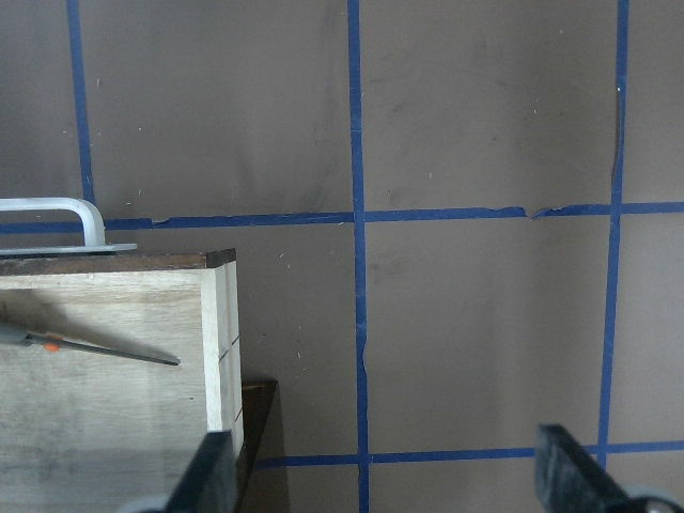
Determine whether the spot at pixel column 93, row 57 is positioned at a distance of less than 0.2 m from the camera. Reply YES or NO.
NO
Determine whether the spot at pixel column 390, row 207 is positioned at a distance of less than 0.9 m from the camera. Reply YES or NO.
YES
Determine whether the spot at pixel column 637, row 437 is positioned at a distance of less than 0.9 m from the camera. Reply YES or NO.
YES
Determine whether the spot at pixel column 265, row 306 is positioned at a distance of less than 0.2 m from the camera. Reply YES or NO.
NO
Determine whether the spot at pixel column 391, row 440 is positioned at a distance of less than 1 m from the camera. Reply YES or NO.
YES
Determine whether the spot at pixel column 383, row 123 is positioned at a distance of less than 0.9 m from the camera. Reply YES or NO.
YES
